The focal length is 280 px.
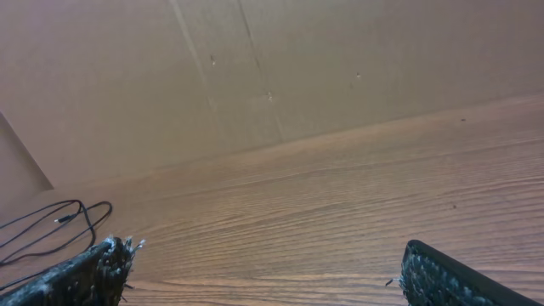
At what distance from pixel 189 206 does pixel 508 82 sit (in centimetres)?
64.4

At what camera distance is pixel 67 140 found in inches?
32.18

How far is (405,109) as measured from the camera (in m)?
0.57

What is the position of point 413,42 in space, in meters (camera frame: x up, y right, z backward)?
(0.205, 0.269, -0.512)

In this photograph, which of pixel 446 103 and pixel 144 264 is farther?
pixel 446 103

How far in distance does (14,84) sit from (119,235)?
1.999 ft

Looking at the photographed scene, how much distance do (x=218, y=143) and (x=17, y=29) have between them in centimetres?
57.3

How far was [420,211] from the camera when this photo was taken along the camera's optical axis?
0.34 meters

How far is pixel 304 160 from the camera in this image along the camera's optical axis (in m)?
0.55

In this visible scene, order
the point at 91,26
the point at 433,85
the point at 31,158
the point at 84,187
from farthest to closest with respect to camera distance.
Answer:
the point at 31,158
the point at 84,187
the point at 91,26
the point at 433,85

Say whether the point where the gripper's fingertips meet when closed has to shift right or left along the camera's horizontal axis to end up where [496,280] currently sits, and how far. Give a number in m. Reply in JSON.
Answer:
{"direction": "right", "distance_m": 0.200}

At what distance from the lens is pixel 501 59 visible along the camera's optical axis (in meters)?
0.49

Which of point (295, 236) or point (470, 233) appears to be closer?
point (470, 233)

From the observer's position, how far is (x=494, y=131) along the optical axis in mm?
433

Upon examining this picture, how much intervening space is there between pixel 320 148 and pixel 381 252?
0.30 meters

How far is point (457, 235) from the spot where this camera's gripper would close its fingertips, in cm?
28.6

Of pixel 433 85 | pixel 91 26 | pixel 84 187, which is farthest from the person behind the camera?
pixel 84 187

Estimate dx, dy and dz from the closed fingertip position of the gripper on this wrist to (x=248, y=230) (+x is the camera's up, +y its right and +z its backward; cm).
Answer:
(-8.3, -3.1, -31.5)

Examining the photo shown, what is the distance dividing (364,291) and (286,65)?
45.2 centimetres

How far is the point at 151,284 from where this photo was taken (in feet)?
1.23

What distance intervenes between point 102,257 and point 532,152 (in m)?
0.49

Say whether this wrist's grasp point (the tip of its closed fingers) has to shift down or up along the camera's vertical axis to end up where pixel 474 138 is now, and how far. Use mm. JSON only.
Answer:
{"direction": "up", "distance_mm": 56}

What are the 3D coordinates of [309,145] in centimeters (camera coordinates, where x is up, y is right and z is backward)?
(1.3, 8.7, -59.9)

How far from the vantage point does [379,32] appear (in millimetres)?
517

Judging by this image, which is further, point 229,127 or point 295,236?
point 229,127

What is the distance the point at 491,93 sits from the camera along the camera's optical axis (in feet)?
1.71

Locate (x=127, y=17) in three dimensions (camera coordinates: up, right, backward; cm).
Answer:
(29.9, -31.5, -60.8)
